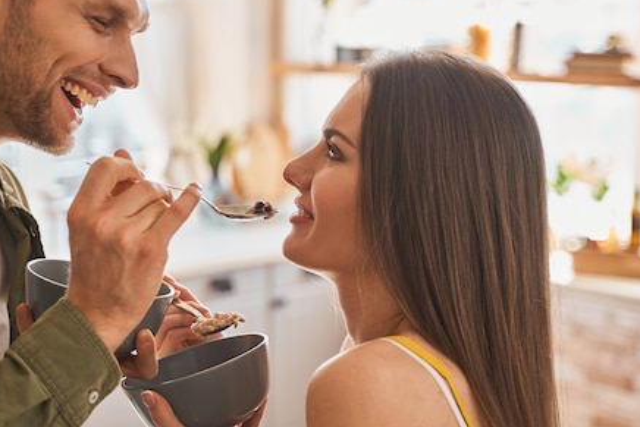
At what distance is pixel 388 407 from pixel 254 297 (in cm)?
269

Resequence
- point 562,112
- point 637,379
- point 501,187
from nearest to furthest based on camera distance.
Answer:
point 501,187, point 637,379, point 562,112

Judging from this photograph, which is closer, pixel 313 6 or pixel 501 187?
pixel 501 187

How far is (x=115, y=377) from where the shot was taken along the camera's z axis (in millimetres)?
1152

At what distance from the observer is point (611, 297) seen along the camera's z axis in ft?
11.5

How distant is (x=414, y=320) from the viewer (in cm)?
138

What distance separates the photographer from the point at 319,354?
13.9ft

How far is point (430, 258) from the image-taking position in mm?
1372

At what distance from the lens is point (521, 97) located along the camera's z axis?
143 cm

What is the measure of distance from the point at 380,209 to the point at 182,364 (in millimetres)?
424

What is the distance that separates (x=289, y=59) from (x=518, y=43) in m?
1.25

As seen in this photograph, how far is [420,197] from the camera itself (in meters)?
1.37

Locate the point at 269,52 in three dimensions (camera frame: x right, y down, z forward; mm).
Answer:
(-231, -737, 4806)

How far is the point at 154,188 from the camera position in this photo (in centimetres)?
123

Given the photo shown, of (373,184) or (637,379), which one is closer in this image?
(373,184)

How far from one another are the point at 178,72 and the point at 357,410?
11.3ft

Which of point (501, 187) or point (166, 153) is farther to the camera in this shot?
point (166, 153)

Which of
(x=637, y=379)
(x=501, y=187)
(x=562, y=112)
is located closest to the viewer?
(x=501, y=187)

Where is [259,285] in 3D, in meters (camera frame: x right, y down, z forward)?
(-0.23, 0.27, 3.91)

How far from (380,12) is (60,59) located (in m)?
3.04

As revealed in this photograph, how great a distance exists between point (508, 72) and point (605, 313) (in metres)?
1.02

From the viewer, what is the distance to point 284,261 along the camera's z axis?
13.0 feet

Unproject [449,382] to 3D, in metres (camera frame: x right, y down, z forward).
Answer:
(0.16, 0.21, 1.29)
